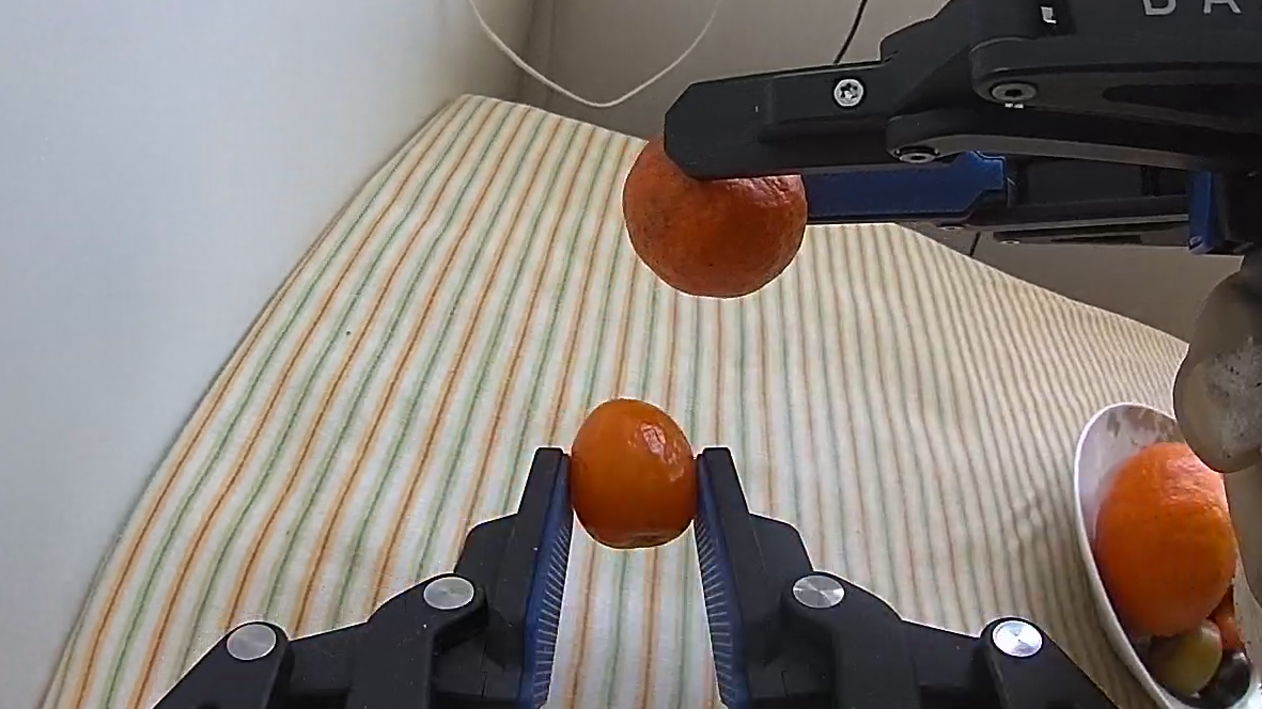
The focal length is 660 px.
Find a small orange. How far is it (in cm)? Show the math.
Location: (633, 489)
Opposite edges: (633, 399), (633, 549)
Apparent size = 549 − 399 = 150 px
True size ≈ 2.8 cm
Distance from the camera = focal length × true size / apparent size = 660 × 2.8 / 150 = 12.3 cm
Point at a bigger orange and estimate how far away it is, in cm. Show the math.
Location: (716, 236)
Opposite edges: (622, 202), (797, 250)
Apparent size = √((797 − 622)² + (250 − 202)²) = 181 px
True size ≈ 4.2 cm
Distance from the camera = focal length × true size / apparent size = 660 × 4.2 / 181 = 15.3 cm
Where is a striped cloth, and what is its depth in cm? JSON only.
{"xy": [347, 359], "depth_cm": 20.4}
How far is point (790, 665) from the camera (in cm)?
7.0
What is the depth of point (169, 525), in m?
0.143
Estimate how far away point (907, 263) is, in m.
0.327
